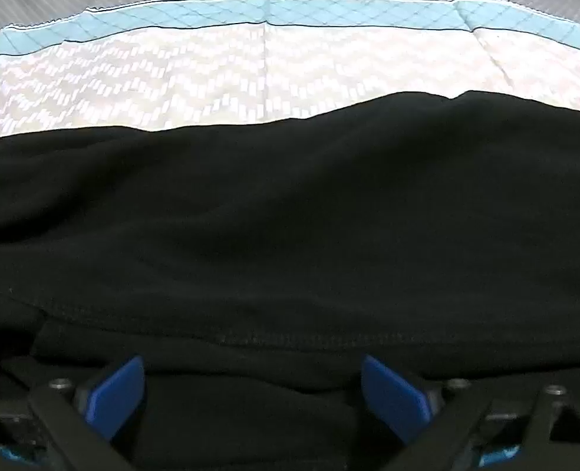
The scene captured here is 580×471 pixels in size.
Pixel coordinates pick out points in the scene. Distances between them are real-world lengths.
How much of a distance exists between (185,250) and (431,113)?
0.525 ft

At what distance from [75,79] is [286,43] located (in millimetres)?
199

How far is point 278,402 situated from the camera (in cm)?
14.8

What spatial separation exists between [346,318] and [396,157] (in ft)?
0.35

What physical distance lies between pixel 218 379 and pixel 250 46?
1.060ft

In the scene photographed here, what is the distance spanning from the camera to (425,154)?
23.4cm

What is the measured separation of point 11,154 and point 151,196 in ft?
0.33

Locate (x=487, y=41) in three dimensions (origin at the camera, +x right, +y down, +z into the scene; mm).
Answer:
(207, -202, 391)

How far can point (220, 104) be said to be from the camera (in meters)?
0.32

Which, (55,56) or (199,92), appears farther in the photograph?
(55,56)

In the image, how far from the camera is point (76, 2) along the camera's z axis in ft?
1.56

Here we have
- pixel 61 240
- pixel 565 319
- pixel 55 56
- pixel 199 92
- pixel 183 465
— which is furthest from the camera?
pixel 55 56

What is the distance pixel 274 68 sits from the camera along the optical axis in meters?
0.35

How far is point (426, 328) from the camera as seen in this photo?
0.522 feet

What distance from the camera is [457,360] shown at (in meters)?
0.15

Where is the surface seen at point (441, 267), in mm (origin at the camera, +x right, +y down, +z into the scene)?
(71, 14, 195)

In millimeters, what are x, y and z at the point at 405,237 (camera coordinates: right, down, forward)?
(56, 1, 206)

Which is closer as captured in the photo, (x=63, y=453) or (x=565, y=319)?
(x=63, y=453)

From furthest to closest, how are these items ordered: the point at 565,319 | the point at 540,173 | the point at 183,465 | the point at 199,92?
the point at 199,92
the point at 540,173
the point at 565,319
the point at 183,465

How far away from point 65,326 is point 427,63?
358mm

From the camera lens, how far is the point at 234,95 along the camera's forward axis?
1.074ft

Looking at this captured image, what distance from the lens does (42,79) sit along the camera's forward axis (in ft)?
1.18

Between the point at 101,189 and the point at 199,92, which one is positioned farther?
the point at 199,92
